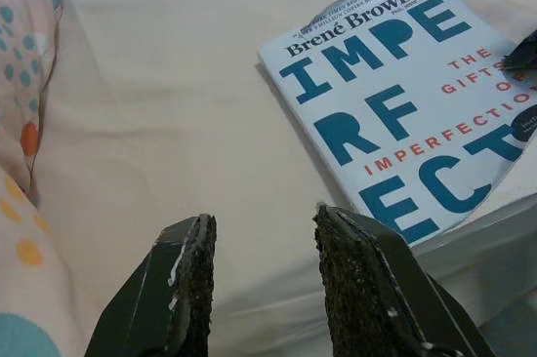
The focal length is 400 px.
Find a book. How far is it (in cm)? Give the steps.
Position in the image: (396, 86)
Edges: (322, 159), (509, 40)
Span in pixels = √((509 - 322)² + (159 - 40)²) = 222 px
Real span ≈ 14.6 cm
Distance from the camera = focal length × real span / span in pixels = 400 × 14.6 / 222 = 26.3 cm
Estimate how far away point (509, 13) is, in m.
0.262
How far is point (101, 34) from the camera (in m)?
0.422
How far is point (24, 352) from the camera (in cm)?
15.8
